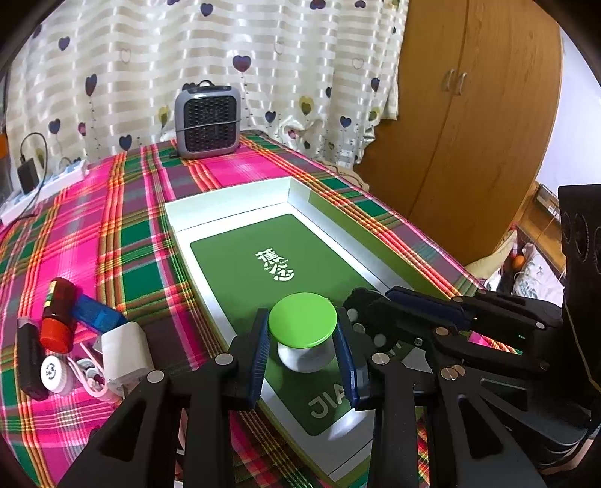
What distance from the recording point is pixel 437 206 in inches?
31.20

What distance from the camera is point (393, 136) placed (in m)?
0.843

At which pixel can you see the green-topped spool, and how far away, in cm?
(303, 326), 10.3 cm

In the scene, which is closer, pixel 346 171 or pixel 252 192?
pixel 252 192

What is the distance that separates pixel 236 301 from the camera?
0.164 m

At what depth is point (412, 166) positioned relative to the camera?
0.827 metres

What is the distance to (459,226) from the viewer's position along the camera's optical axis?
731mm

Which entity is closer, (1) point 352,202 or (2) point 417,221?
(1) point 352,202

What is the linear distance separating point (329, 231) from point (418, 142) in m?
0.812

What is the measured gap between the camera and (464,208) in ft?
2.274

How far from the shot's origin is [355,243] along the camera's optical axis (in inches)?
8.38

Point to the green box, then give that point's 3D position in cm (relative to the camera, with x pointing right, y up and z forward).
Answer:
(233, 195), at (-6.8, 6.1, 22.5)

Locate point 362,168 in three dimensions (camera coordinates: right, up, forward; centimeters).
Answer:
(30.0, 41.8, 102.9)

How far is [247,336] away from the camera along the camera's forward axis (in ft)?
0.302

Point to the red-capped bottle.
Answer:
(60, 318)

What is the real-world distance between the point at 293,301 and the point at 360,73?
3.051 feet

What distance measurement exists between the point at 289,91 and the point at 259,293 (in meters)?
0.780

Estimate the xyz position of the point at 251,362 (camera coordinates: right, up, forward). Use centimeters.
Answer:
(-1.8, -4.0, 7.8)

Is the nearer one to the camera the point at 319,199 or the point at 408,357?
the point at 408,357

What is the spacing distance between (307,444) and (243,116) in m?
0.798
